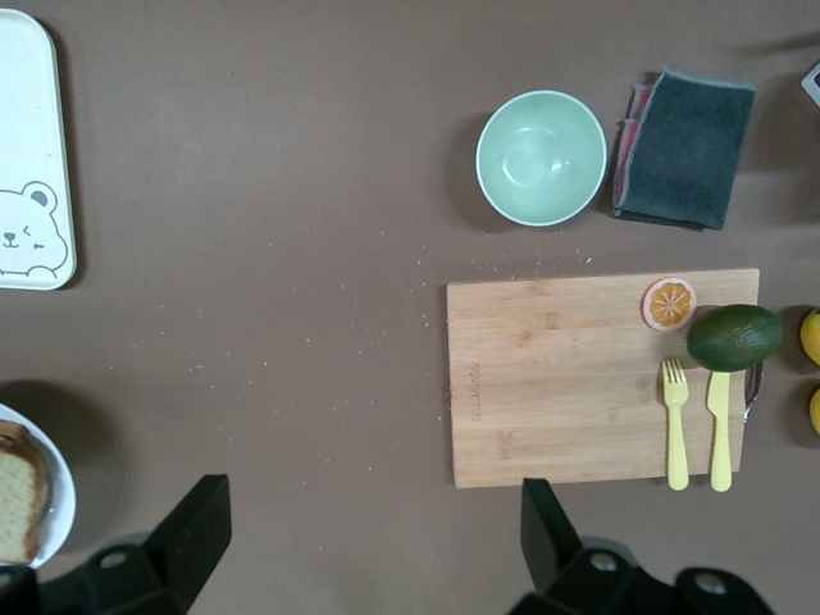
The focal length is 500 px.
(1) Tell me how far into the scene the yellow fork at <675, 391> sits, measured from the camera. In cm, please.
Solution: ~52.9 cm
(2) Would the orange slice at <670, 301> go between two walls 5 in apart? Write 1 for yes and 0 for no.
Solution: 1
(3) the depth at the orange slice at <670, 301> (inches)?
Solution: ~20.3 in
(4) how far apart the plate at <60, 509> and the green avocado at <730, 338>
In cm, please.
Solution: ~70.8 cm
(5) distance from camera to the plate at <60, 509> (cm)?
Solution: ~52.6 cm
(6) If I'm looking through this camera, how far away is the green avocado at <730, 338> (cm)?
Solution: ~46.9 cm
